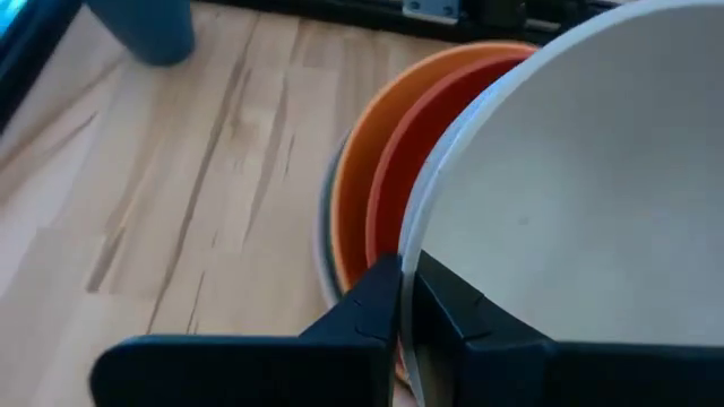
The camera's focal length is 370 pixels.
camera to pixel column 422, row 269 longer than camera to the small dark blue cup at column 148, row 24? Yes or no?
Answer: no
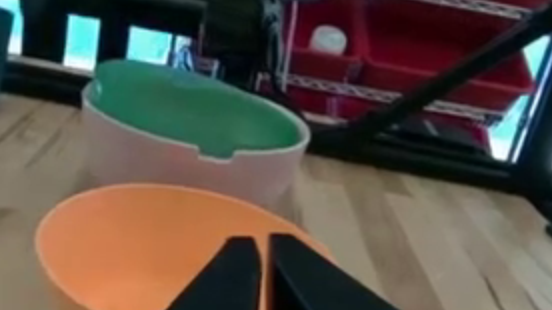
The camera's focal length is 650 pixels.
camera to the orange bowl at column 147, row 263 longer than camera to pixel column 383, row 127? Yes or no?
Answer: no
